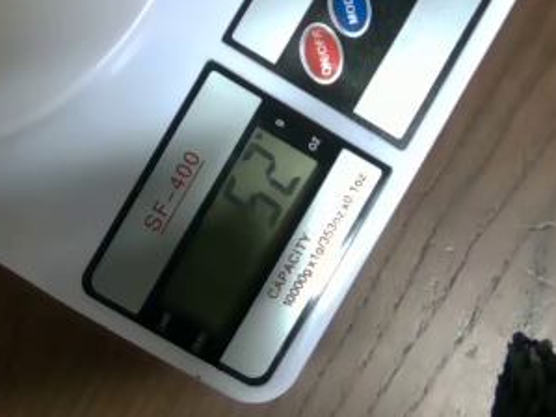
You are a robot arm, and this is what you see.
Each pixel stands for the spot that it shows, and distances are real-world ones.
Q: If I drew a straight line from the spot at x=465, y=188 to the spot at x=160, y=41, how long would it be?
A: 0.096 m or so.
Q: How far back from the lens is the spot at x=465, y=188?
A: The spot at x=465, y=188 sits about 0.179 m away.
Q: is the spot at x=67, y=345 further away than 0.4 m from cam
A: no
Q: Please tell me the depth of the spot at x=335, y=397 as seen from the camera.
A: Looks like 0.179 m.
Q: Do you think the spot at x=160, y=41 or the spot at x=516, y=239 is closer to the camera?
A: The spot at x=160, y=41, I think.
Q: distance from camera to the spot at x=391, y=129?
A: The spot at x=391, y=129 sits about 0.162 m away.
